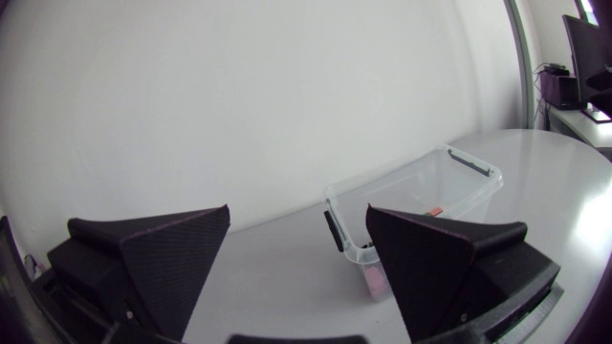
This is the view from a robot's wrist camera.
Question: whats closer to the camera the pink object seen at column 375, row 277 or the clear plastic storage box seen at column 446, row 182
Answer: the pink object

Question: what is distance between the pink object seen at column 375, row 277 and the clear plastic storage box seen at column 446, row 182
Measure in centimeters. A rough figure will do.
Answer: 27 cm

